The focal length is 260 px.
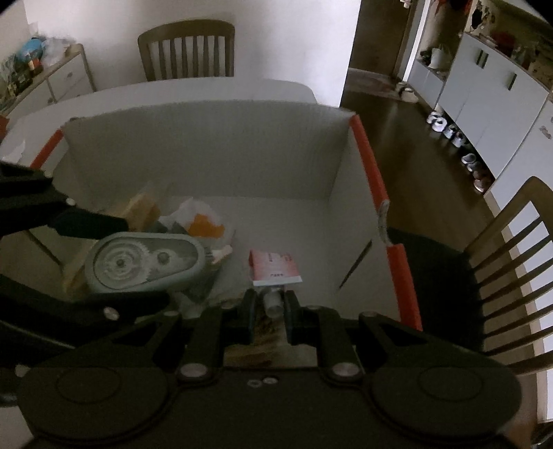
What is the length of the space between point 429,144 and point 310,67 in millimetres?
1260

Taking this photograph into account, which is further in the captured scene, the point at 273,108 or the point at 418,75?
the point at 418,75

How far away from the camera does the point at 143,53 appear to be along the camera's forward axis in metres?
0.830

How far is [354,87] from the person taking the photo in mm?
2020

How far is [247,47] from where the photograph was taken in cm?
90.6

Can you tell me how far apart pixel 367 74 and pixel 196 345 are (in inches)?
118.56

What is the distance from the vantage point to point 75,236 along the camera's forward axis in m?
0.124

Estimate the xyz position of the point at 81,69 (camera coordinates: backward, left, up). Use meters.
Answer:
(-0.788, 0.921, 0.808)

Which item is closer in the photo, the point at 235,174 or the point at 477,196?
the point at 235,174

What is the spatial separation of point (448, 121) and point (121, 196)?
8.142 feet

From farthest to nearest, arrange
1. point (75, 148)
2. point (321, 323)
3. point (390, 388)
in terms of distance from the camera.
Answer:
point (75, 148), point (321, 323), point (390, 388)

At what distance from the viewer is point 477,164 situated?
4.837ft

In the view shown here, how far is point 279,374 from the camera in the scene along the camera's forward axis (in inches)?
2.20

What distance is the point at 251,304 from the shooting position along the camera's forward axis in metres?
0.116

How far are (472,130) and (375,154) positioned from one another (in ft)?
3.000

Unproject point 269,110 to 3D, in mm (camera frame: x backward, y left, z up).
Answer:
(-183, 2, 97)

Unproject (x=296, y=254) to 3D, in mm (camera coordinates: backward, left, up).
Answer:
(-233, -23, -17)

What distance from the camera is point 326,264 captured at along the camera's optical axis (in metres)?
0.228

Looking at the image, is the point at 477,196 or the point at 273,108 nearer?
the point at 273,108

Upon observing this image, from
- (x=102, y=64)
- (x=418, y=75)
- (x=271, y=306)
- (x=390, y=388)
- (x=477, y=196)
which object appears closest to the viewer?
(x=390, y=388)

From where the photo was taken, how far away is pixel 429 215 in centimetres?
126.8

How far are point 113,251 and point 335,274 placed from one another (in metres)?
0.177

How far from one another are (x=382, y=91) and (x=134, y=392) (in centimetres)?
272.1
